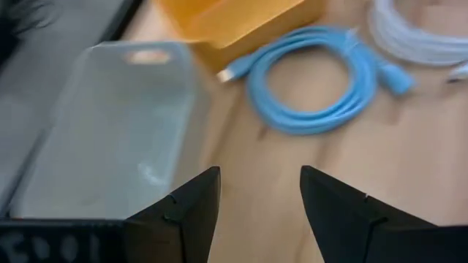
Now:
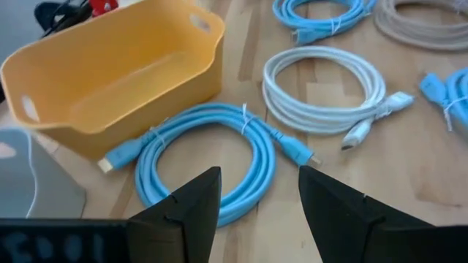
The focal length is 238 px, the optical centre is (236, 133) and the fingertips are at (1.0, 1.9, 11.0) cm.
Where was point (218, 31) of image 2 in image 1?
out of view
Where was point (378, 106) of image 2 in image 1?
out of view
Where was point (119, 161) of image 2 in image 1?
[236, 73]
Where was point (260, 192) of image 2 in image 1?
[355, 112]
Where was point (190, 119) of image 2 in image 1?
[296, 40]
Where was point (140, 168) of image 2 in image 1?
[251, 81]
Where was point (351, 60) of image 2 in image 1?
out of view
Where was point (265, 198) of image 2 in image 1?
[358, 117]
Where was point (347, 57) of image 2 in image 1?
out of view
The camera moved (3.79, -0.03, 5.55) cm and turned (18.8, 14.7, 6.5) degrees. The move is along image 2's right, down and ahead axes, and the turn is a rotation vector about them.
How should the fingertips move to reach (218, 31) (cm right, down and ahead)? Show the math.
Same point in image 1: out of view, so can't triangulate
Depth: about 27.6 cm
Right of the camera = (x - centre x) * depth / focal length = (218 - 236) * 27.6 / 238 = -2.1 cm
Down from the camera = (y - centre y) * depth / focal length = (31 - 133) * 27.6 / 238 = -11.8 cm
Offset = (right, down, depth) - fingertips = (-2.1, -11.8, 27.6) - (1.0, 1.9, 11.0) = (-3.1, -13.7, 16.6) cm
If I closed now, would that point be between the fingertips? no
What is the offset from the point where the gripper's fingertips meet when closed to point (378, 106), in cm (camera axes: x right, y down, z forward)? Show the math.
Same point in image 1: out of view, so can't triangulate
Depth: about 25.3 cm
Right of the camera: about 15.3 cm
Down from the camera: about -2.9 cm
Offset = (right, down, depth) - fingertips = (15.3, -2.9, 25.3) - (1.0, 1.9, 11.0) = (14.3, -4.8, 14.3) cm
If I closed now, would that point be between the fingertips? no
